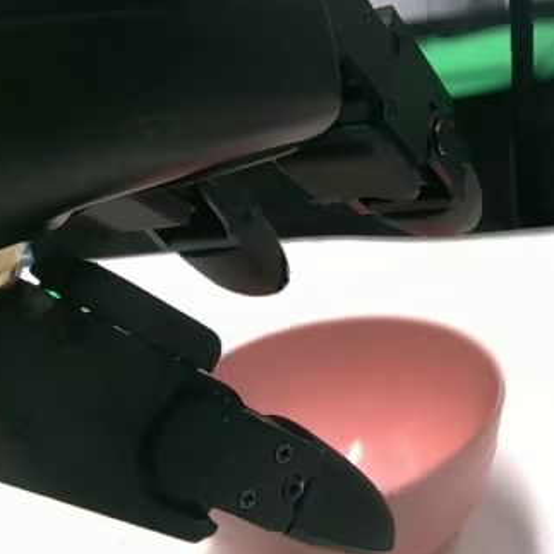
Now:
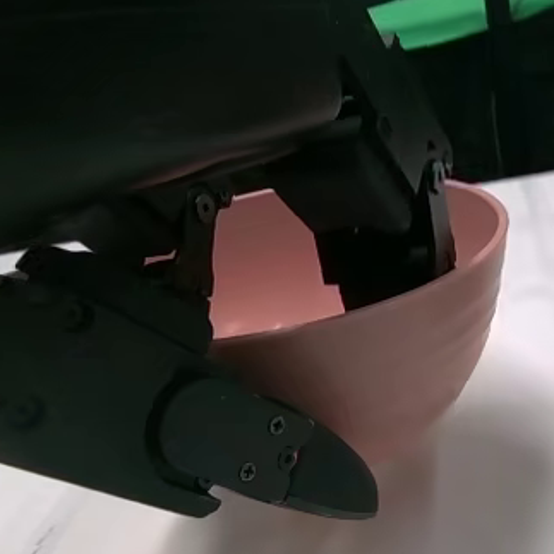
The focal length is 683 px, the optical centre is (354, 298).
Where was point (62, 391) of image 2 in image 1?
on the gripper
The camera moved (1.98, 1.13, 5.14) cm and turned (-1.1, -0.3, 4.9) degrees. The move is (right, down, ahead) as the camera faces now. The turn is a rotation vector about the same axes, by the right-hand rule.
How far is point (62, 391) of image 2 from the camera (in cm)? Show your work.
In image 1: it moves with the camera, so can't triangulate
Estimated depth ≈ 8.8 cm
